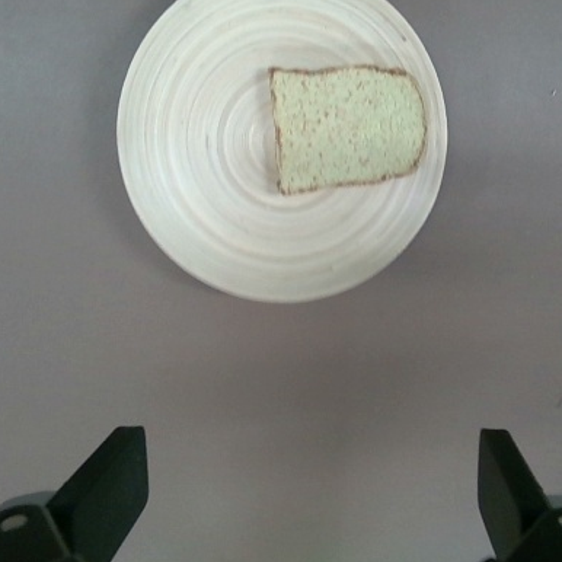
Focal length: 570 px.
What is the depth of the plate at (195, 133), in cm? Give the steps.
Real size ≈ 29.9 cm
Edges: (117, 133), (446, 133)
Size in the image = 446 − 117 = 329 px
Depth = focal length × real size / size in the image = 570 × 29.9 / 329 = 51.8 cm
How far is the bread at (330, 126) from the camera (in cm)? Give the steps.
Real size ≈ 14.0 cm
Edges: (275, 131), (424, 118)
Size in the image = √((424 − 275)² + (131 − 118)²) = 150 px
Depth = focal length × real size / size in the image = 570 × 14.0 / 150 = 53.2 cm
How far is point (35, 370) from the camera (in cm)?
54.1
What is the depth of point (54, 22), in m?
0.48
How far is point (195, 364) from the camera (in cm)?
58.1
